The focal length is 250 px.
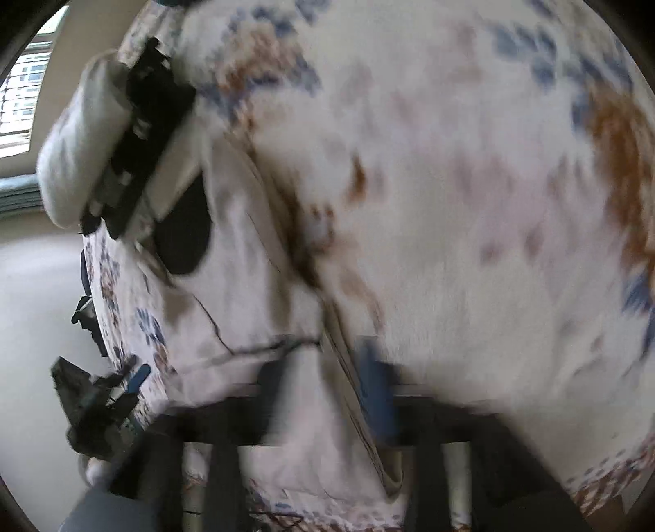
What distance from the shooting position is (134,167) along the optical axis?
0.250 m

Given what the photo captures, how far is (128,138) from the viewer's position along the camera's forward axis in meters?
0.206

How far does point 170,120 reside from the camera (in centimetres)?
22.3

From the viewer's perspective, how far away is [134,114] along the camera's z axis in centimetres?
18.6

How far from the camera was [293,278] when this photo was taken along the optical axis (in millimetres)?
160

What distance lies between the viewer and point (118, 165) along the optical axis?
0.746 feet

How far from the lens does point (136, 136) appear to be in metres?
0.213

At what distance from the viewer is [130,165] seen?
0.800 ft
